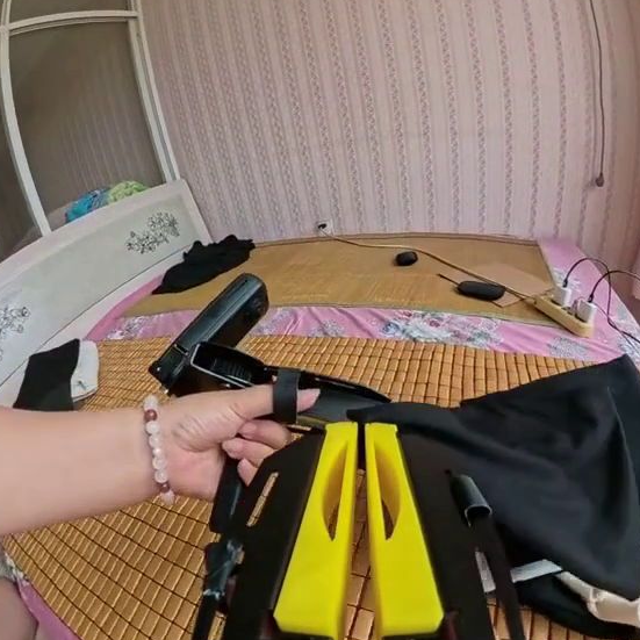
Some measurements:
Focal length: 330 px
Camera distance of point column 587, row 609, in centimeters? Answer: About 19.3 cm
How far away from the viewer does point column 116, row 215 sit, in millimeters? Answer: About 1843 mm
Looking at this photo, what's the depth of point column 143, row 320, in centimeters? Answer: About 153.0 cm
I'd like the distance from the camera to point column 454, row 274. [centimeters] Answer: About 123.4 cm
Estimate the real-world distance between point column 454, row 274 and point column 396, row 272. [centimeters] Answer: About 23.3 cm
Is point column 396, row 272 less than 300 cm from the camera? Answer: Yep
